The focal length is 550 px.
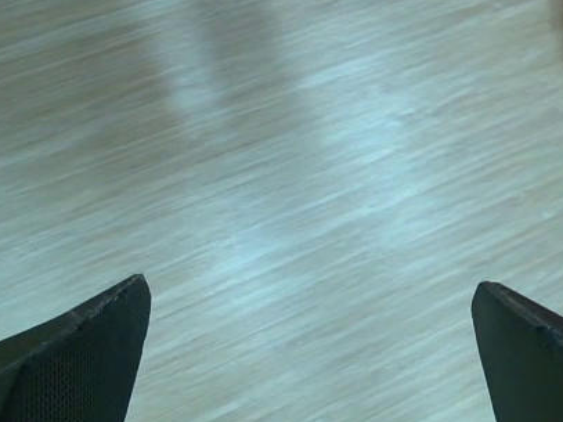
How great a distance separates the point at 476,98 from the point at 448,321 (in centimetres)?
11.7

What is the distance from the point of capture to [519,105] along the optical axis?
255 millimetres

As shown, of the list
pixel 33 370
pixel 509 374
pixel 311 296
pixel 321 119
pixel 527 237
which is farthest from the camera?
pixel 527 237

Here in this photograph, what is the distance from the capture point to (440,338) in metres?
0.285

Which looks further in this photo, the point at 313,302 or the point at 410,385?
the point at 410,385

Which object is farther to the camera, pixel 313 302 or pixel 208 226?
pixel 313 302

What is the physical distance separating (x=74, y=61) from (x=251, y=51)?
0.210 feet

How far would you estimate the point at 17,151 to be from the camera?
0.202 meters

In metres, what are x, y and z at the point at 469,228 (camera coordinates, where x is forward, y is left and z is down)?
(0.269, -0.096, 0.009)

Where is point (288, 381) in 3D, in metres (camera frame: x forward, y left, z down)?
(0.266, -0.004, 0.084)

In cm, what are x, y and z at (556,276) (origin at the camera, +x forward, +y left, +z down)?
(29.6, -15.7, 3.7)

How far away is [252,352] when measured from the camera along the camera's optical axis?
0.837 feet

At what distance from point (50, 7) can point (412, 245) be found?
18.1cm

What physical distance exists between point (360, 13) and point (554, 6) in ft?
0.324

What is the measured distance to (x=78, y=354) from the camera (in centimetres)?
10.8

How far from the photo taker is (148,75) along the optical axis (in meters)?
0.206

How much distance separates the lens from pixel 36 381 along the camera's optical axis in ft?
0.303

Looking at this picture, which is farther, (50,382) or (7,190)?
(7,190)

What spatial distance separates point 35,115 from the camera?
0.200 meters

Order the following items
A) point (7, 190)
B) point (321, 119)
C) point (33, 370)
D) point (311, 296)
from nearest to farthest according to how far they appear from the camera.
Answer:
1. point (33, 370)
2. point (7, 190)
3. point (321, 119)
4. point (311, 296)

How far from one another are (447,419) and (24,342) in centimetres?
26.7

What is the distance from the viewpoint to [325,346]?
0.872ft

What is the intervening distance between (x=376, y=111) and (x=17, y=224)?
0.493 feet
